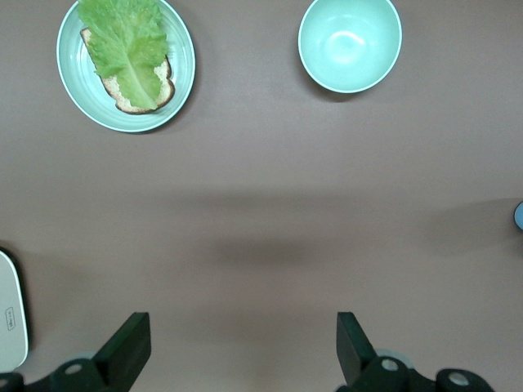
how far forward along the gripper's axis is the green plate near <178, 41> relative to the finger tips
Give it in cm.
Close to 31.8 cm.
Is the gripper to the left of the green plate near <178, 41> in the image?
No.
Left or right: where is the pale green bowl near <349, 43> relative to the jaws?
It's right for the pale green bowl near <349, 43>.
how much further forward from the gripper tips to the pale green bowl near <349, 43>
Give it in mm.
Estimated 309 mm.
